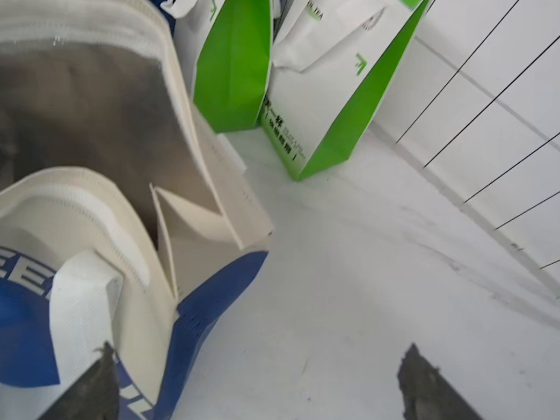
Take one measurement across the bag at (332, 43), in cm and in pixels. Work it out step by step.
Physical size ≈ 12.8 cm
Edges: (284, 20), (393, 74)
Size in pixels = sqrt((393 - 284)^2 + (74 - 20)^2) = 122 px
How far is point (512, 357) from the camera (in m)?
0.428
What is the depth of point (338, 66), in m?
0.371
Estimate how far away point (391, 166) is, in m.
0.548
